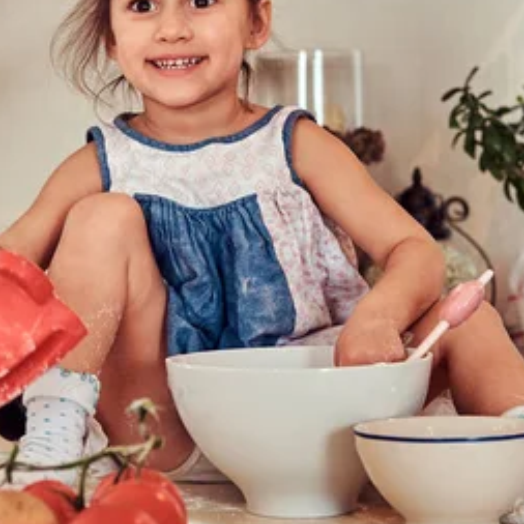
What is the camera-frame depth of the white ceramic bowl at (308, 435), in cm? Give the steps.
Edge pixels: (168, 381), (430, 381)
True size across the line of sight ~ 19.2 cm
Size in the image = 430 - 168 = 262 px
Focal length ~ 1660 px
Depth = focal length * true size / size in the image = 1660 * 19.2 / 262 = 121.6 cm
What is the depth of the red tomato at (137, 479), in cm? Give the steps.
Edge pixels: (92, 495), (184, 502)
True size across the line of sight ~ 5.5 cm
Size in the image = sqrt((184 - 92)**2 + (502 - 495)**2) = 92 px
Depth = focal length * true size / size in the image = 1660 * 5.5 / 92 = 99.2 cm
